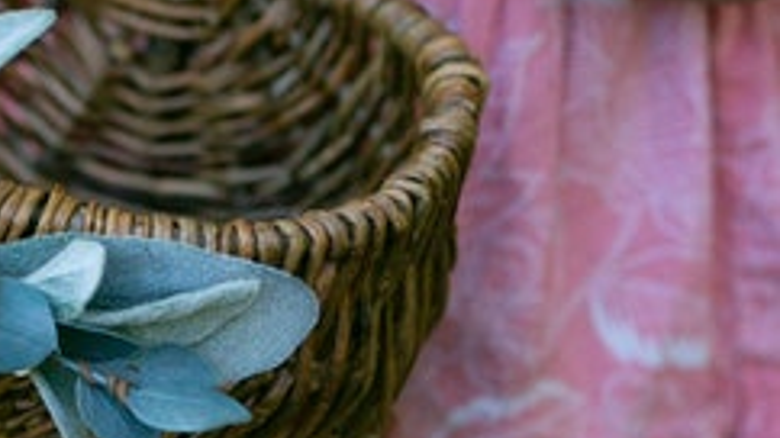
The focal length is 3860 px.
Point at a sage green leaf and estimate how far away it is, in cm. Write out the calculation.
Position in the image: (204, 304)
Edge pixels: (104, 281), (307, 330)
Size in the image = sqrt((307 - 104)^2 + (330 - 281)^2) = 209 px
Real size ≈ 5.2 cm
Distance = focal length * real size / size in the image = 3860 * 5.2 / 209 = 96.0 cm
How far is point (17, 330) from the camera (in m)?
0.94
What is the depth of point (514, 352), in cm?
113.6
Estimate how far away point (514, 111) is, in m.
1.12
